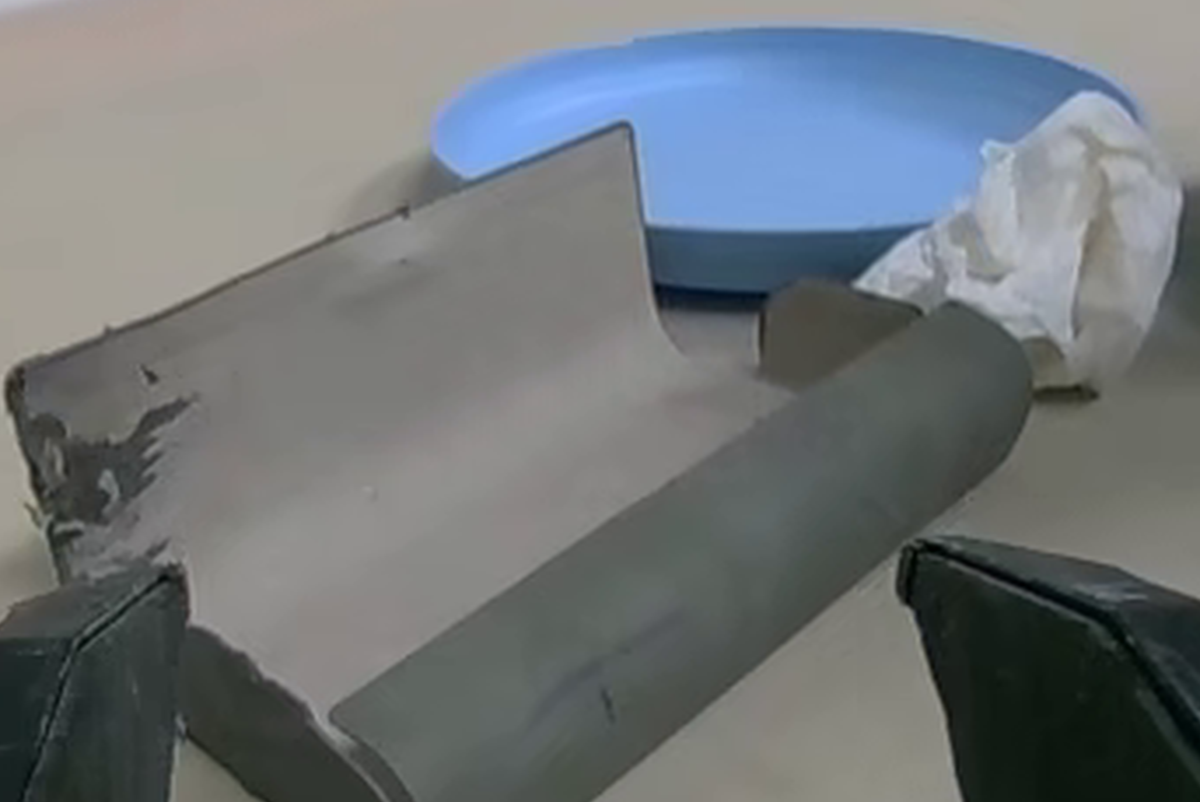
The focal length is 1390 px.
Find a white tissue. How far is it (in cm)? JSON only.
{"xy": [1058, 250], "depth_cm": 26.9}
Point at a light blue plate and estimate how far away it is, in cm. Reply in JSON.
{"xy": [795, 145], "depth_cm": 42.4}
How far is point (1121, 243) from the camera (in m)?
0.263
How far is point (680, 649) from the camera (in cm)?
19.5
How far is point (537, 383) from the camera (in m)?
0.285
